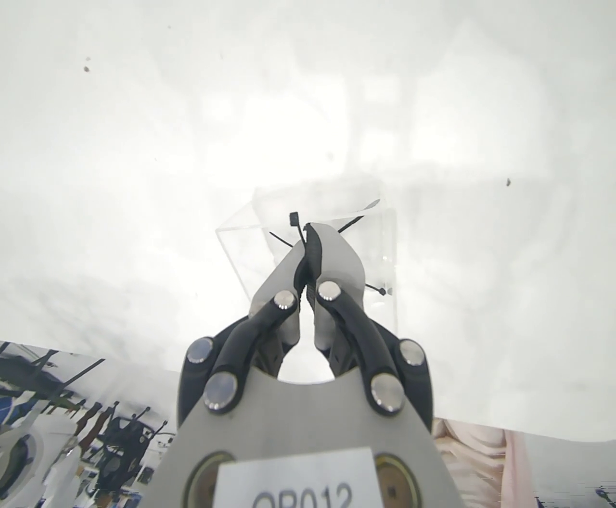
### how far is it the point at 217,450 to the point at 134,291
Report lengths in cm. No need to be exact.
around 24cm

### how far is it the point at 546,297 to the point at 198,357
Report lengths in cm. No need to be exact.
around 21cm

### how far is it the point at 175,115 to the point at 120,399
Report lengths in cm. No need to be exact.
around 461cm

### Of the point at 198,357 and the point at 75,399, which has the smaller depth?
the point at 198,357

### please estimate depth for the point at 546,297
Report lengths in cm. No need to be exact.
around 15cm

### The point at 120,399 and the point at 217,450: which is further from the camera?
the point at 120,399

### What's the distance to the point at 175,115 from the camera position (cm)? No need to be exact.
around 12cm

